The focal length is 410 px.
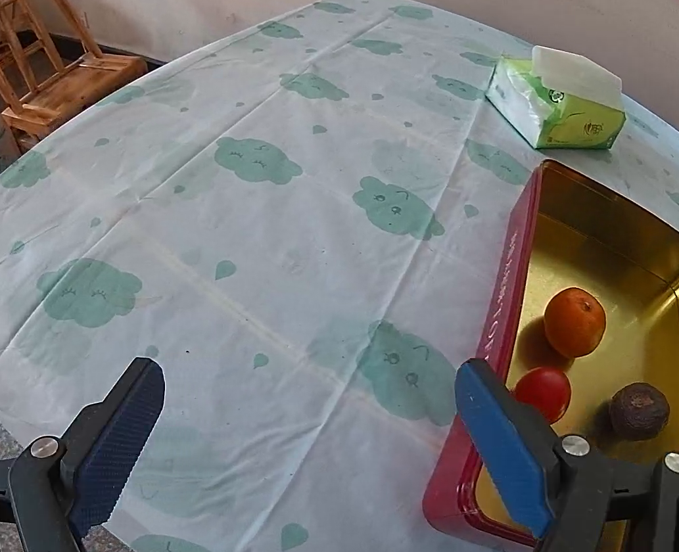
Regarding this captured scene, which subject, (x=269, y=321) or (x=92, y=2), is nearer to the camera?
(x=269, y=321)

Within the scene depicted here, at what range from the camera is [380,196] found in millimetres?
274

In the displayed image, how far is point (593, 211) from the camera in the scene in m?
0.259

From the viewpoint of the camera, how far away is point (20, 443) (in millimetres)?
147

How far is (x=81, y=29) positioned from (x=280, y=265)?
1239 mm

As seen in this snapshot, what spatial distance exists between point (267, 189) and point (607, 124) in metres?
0.345

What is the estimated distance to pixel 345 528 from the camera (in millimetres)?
155

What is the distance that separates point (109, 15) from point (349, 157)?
1680 millimetres

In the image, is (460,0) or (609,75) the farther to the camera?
(460,0)

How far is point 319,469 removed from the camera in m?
0.169

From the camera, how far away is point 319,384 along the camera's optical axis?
19.3 cm

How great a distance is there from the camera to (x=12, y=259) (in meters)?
0.204

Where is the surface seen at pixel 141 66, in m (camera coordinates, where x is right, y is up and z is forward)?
(-0.591, 0.631, 0.997)

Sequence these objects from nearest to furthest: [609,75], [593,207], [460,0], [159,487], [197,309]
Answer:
[159,487]
[197,309]
[593,207]
[609,75]
[460,0]

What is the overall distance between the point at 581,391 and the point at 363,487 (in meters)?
0.140

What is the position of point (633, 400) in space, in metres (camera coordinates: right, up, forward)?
(0.169, -0.073, 0.178)

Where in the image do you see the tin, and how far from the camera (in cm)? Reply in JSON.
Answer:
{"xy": [633, 252], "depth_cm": 26.3}

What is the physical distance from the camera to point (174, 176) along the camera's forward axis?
262 millimetres
